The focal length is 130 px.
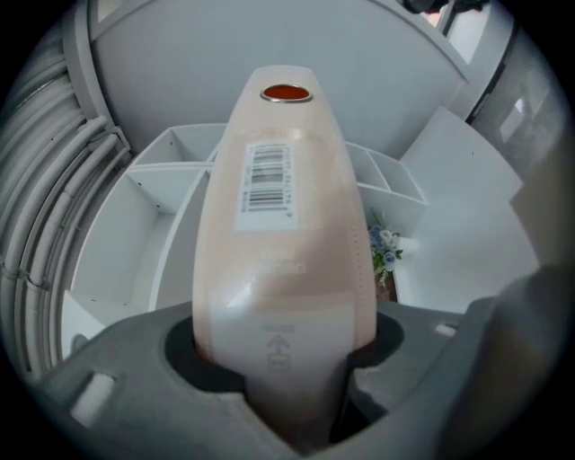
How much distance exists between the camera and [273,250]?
67mm

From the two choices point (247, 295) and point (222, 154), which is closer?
point (247, 295)

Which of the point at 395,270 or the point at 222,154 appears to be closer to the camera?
the point at 222,154

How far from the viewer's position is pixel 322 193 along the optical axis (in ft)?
0.253

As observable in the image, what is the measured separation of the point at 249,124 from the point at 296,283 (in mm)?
122

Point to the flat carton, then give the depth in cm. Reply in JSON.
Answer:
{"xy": [283, 216], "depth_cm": 7.2}

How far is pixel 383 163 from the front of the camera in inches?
22.71

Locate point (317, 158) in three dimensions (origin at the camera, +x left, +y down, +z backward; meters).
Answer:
(-0.020, -0.047, -0.085)

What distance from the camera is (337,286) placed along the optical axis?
0.063 metres

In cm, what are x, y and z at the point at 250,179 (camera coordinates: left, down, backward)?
(2.3, -3.0, -7.8)

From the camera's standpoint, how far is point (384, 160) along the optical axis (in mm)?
564

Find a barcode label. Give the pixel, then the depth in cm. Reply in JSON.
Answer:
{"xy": [267, 177], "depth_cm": 7.9}

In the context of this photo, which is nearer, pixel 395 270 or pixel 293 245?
pixel 293 245

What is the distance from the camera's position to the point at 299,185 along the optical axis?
7.8cm

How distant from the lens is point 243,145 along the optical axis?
8.7 cm

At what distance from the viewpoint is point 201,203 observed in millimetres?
307

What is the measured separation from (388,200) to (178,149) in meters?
0.911

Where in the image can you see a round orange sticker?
[286, 92]
